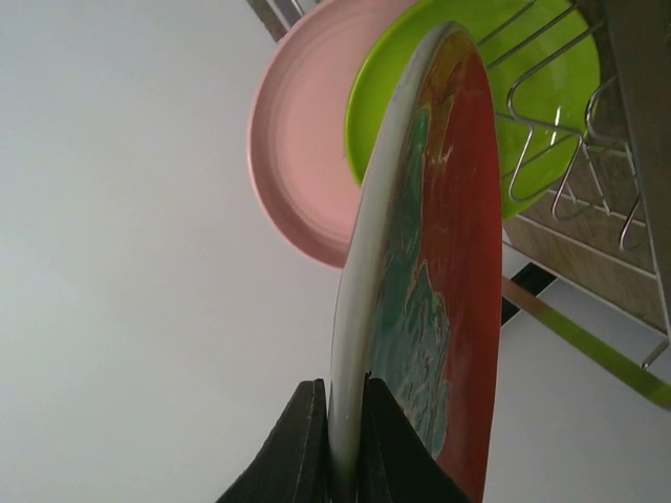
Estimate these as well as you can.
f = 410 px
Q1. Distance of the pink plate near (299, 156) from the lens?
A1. 29.6 centimeters

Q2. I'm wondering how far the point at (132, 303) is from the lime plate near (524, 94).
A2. 38.7 centimeters

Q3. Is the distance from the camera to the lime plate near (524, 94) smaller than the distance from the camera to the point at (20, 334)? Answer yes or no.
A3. yes

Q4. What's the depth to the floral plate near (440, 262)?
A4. 16.4 centimeters

